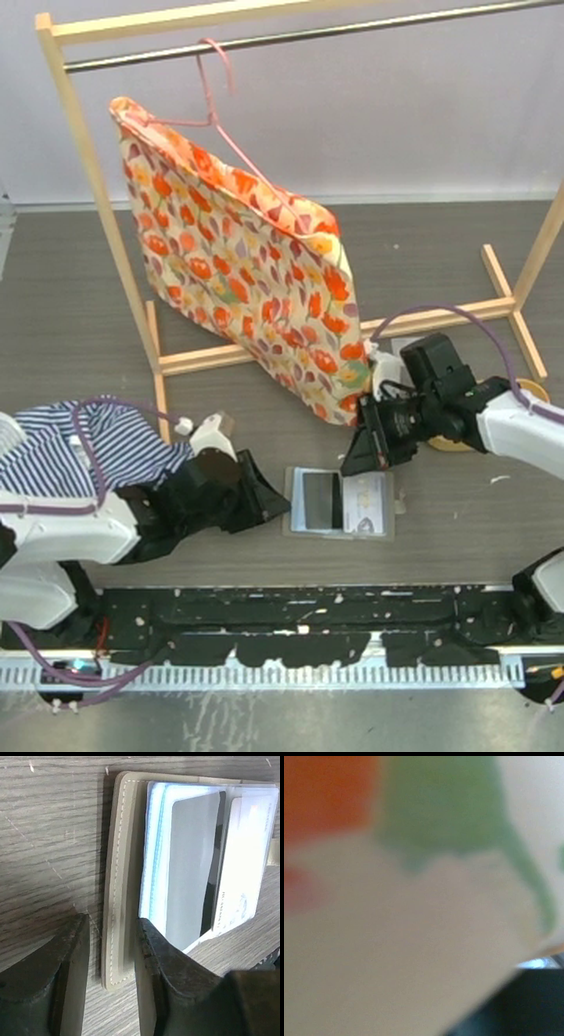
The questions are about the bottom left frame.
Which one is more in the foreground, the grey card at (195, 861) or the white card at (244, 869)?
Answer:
grey card
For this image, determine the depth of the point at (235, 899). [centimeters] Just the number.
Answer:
22.6
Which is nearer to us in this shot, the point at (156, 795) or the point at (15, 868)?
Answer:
point at (15, 868)
